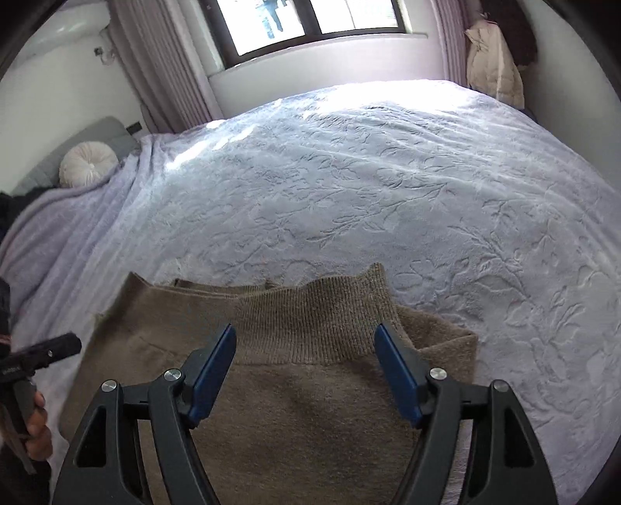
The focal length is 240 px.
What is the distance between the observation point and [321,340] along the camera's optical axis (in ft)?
0.572

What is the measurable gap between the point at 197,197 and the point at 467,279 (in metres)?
0.496

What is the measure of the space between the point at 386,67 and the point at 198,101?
1378mm

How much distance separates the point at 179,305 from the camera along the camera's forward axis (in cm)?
24.5

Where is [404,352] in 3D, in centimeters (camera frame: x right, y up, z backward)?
(4.0, -3.5, -8.5)

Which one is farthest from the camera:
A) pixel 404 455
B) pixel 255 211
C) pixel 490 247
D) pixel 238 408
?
pixel 255 211

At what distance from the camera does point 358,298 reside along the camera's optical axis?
181mm

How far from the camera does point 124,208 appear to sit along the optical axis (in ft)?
2.086

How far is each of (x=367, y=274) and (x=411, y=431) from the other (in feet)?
0.411

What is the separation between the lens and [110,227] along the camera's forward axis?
583mm

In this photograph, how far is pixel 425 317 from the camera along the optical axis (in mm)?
161

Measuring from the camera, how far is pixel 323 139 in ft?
1.534

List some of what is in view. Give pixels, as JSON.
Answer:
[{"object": "round white cushion", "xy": [88, 163]}]

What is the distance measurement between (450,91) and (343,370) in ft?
3.215

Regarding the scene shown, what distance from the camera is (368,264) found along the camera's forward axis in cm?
22.1

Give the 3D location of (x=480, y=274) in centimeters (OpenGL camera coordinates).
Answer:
(15.7, -0.8, -17.0)

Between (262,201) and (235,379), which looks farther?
(262,201)

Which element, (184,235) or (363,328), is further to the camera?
(184,235)
